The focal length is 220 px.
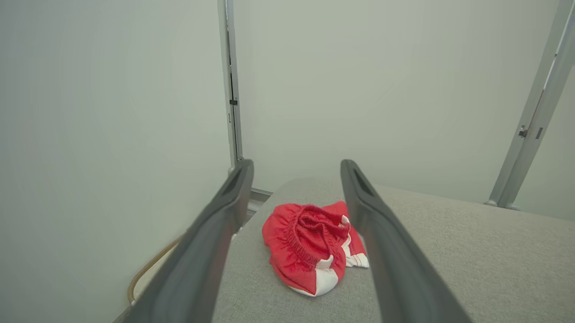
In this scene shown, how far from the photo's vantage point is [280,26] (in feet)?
2.502

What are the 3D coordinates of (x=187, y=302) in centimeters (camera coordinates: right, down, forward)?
(-2.5, 3.7, 5.3)

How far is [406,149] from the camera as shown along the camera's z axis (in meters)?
0.755

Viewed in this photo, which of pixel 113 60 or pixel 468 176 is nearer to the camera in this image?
pixel 113 60

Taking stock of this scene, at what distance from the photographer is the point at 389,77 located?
0.702 meters

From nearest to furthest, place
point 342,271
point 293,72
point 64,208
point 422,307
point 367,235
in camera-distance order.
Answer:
point 422,307
point 367,235
point 342,271
point 64,208
point 293,72

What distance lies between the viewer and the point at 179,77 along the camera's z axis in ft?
1.890

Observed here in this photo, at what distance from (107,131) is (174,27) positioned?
0.994 feet

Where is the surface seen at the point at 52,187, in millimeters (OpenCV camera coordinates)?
(-395, 57, 349)

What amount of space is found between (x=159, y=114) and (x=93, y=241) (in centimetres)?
30.6

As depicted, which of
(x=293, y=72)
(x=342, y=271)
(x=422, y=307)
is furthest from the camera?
(x=293, y=72)

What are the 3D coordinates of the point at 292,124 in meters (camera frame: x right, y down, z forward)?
(0.020, -0.116, 0.876)

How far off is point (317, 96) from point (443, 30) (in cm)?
41.2

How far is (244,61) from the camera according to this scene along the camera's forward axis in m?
0.856

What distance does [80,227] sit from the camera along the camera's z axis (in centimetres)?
39.9

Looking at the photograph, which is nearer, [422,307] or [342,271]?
[422,307]

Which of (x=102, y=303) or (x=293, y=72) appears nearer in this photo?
(x=102, y=303)

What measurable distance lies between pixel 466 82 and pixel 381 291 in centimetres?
79.4

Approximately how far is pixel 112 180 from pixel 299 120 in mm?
611

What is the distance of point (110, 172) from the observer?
44.1cm

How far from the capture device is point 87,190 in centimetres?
40.3

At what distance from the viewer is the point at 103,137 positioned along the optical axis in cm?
41.8

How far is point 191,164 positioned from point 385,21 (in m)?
0.732
